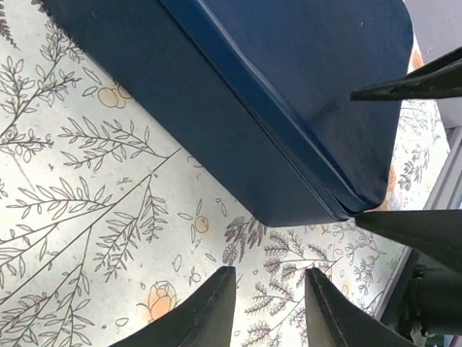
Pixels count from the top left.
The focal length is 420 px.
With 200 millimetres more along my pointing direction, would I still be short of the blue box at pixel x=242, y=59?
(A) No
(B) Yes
(A) No
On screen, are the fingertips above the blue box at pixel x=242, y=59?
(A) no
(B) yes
(A) no
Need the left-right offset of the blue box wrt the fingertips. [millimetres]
left by 11 millimetres
